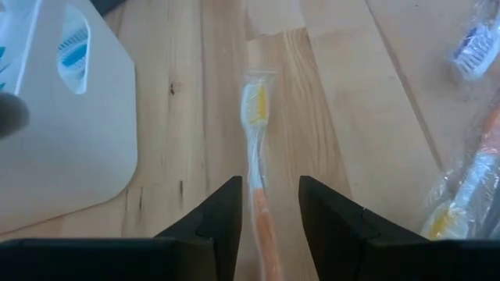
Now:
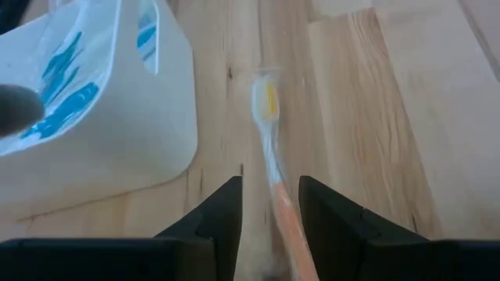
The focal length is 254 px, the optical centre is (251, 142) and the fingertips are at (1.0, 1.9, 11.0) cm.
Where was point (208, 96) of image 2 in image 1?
[150, 111]
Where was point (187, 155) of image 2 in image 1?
[127, 173]
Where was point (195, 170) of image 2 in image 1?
[135, 189]
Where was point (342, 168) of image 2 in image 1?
[276, 181]
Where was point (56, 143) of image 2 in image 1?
out of view
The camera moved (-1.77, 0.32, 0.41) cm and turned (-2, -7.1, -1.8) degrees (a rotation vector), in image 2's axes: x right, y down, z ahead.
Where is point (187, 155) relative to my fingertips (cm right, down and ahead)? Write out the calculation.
Match in image 1: (127, 173)
Lens distortion: small, but the shift is too small to rely on once the turn is undone
Depth ≈ 15.9 cm
Right of the camera = (x - centre x) · depth / focal length = (187 - 251) · 15.9 / 254 = -4.0 cm
Down from the camera = (y - centre y) · depth / focal length = (155 - 142) · 15.9 / 254 = 0.8 cm
From the fingertips = (right, down, depth) - fingertips = (-4.0, 0.8, 15.9) - (1.0, 1.9, 11.0) = (-5.0, -1.1, 4.9) cm
Between the fingers? no
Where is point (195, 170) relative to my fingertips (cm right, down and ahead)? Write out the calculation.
Match in image 1: (135, 189)
Lens distortion: small, but the shift is too small to rely on once the turn is undone
Depth ≈ 16.1 cm
Right of the camera = (x - centre x) · depth / focal length = (195 - 251) · 16.1 / 254 = -3.5 cm
Down from the camera = (y - centre y) · depth / focal length = (170 - 142) · 16.1 / 254 = 1.8 cm
From the fingertips = (right, down, depth) - fingertips = (-3.5, 1.8, 16.1) - (1.0, 1.9, 11.0) = (-4.5, -0.1, 5.1) cm
Between the fingers? no
